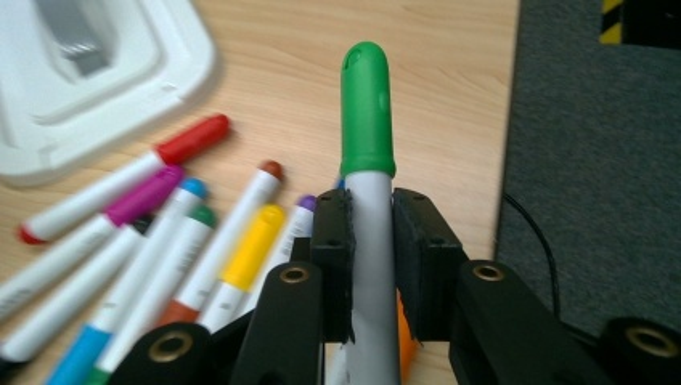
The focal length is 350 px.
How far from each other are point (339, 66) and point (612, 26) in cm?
115.2

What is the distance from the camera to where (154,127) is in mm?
235

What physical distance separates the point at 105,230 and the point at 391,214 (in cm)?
17.5

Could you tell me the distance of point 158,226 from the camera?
0.192 m

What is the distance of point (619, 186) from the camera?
0.834 metres

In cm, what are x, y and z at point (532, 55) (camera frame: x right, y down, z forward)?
(55.8, -39.8, 100.4)

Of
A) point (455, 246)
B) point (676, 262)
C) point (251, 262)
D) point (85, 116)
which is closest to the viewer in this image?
point (455, 246)

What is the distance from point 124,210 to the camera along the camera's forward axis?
0.648 ft

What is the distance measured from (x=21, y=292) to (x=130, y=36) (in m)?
0.187

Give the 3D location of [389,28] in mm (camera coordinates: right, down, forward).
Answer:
(36, -120, 253)

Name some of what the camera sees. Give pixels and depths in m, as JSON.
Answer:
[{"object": "green-capped marker", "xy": [368, 113], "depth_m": 0.114}]

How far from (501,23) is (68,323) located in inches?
12.92

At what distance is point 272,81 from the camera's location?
9.57 inches

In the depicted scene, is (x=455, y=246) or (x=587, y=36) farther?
(x=587, y=36)

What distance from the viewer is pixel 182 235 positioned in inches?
7.47

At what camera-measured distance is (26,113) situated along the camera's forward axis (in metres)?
0.239

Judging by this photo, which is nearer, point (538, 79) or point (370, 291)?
point (370, 291)

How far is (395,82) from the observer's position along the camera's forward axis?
0.233 metres
